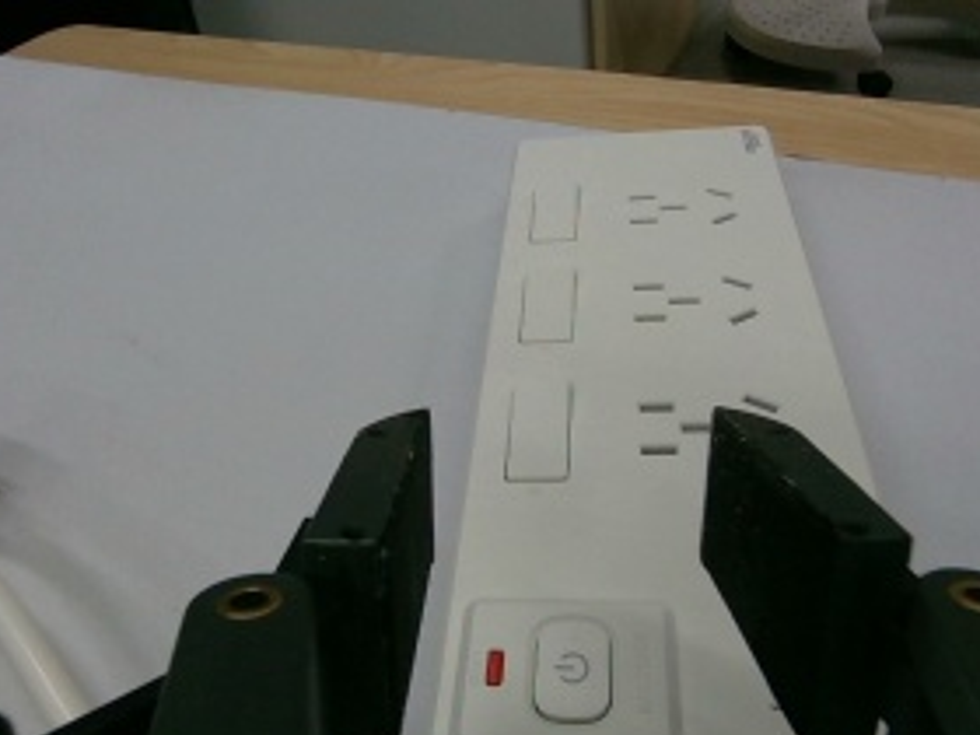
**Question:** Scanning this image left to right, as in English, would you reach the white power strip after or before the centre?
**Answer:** After.

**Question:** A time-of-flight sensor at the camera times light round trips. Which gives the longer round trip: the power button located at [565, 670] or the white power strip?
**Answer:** The white power strip.

